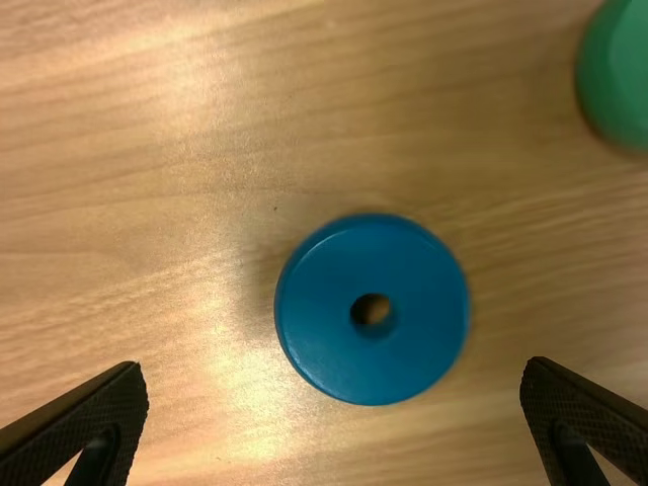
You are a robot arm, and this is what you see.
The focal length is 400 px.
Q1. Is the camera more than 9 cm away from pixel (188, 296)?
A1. Yes

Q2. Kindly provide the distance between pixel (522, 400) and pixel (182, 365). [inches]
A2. 4.8

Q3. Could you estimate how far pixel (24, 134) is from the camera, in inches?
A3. 5.7

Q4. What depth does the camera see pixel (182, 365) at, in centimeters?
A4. 15.4

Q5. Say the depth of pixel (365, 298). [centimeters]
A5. 14.6

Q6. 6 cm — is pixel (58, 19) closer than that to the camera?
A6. No

